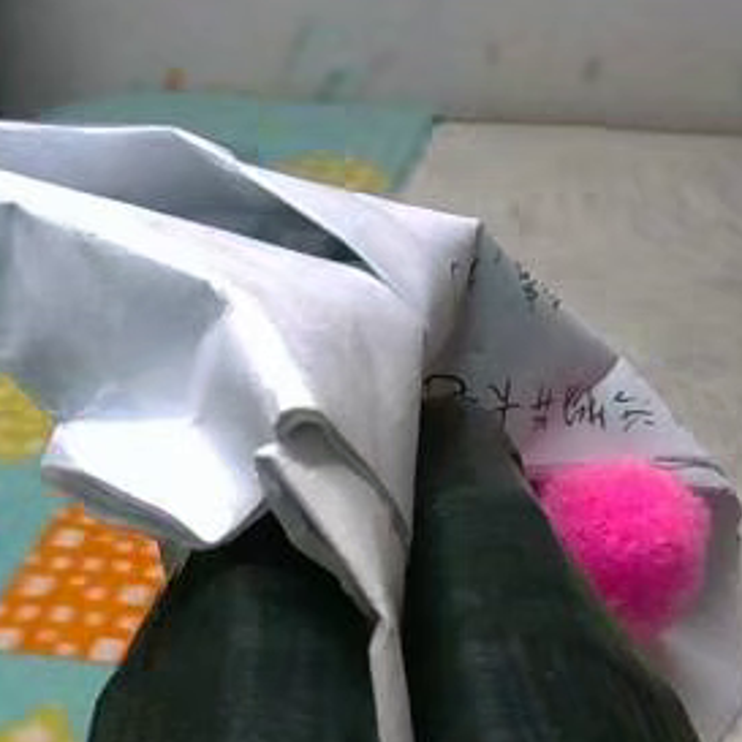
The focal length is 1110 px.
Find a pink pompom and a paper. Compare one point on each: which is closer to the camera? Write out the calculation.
Pink pompom: at (629, 520), depth ~ 10.2 cm
Paper: at (232, 330), depth ~ 7.3 cm
Depths: 7.3 < 10.2
Closer: paper
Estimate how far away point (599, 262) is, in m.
0.97
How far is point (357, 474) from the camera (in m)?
0.07
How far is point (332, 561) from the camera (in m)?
0.06
